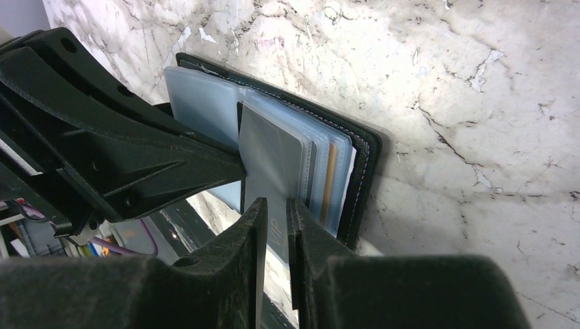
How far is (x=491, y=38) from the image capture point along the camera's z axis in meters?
0.082

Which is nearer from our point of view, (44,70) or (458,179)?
(458,179)

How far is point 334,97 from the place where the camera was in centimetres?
12.7

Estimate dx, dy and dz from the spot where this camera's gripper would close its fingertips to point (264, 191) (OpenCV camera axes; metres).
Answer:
(-0.009, -0.004, 0.022)

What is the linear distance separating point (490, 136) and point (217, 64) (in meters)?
0.150

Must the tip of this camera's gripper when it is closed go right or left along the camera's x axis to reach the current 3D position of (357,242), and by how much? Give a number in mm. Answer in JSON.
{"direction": "right", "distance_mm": 39}

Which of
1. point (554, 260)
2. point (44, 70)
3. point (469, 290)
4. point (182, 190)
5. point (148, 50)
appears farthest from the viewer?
point (148, 50)

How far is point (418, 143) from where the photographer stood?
108mm

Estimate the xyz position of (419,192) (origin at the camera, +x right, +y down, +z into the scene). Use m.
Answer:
(0.049, 0.010, 0.114)

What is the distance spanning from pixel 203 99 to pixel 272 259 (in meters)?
0.121

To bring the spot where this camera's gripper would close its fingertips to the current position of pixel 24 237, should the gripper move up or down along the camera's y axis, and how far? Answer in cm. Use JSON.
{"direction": "down", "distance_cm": 46.6}

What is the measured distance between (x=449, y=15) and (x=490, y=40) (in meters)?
0.014

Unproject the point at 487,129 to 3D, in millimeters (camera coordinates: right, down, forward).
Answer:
(60, -11, 90)

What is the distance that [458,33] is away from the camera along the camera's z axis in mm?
87

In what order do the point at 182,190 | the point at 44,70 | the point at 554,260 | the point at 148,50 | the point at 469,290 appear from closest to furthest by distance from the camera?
the point at 469,290, the point at 554,260, the point at 44,70, the point at 182,190, the point at 148,50

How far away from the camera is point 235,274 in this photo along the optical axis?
6.1 cm

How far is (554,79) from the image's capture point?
7.6 cm

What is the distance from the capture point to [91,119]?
0.136 metres

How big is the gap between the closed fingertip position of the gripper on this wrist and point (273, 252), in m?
0.059

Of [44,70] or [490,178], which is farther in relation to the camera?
[44,70]

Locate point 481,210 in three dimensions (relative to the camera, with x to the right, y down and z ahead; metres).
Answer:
(0.064, 0.015, 0.100)

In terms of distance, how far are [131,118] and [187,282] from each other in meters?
0.146

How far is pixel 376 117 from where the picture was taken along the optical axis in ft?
0.382

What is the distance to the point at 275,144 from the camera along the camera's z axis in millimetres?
147

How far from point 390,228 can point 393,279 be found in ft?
0.340

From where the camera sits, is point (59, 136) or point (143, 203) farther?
point (143, 203)

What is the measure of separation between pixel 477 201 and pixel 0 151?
199 mm
